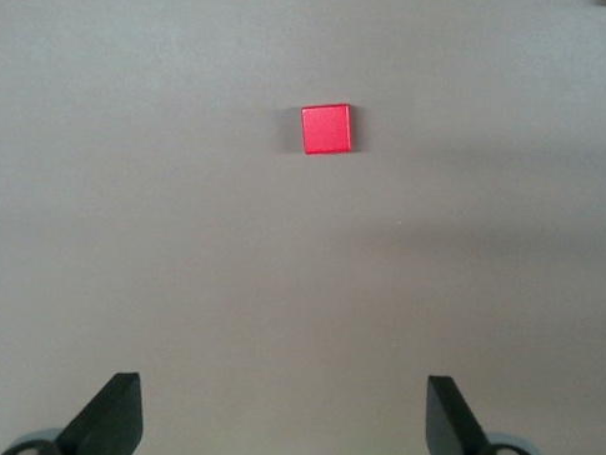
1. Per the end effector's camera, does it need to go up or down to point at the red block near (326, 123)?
up
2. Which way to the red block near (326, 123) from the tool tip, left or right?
right
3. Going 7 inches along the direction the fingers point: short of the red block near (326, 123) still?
Yes
